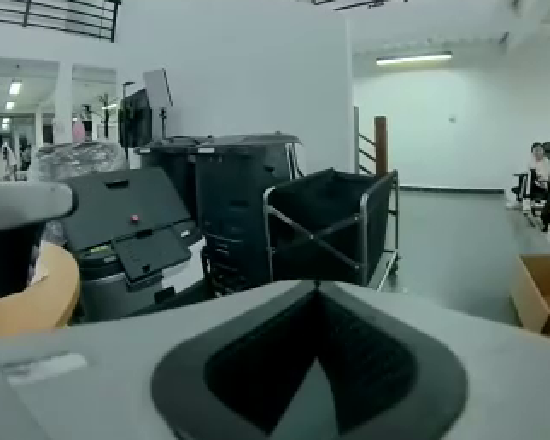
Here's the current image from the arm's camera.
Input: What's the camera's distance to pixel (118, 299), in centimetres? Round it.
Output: The camera is 88 cm from pixel (118, 299).
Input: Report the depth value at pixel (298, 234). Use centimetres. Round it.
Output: That's 124 cm.
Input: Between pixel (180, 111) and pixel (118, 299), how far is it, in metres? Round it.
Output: They're about 2.13 m apart.
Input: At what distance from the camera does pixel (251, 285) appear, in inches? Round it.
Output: Maybe 62 in.
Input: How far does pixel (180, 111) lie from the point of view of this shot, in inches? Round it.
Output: 97 in, roughly.
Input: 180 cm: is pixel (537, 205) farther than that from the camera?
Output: Yes.
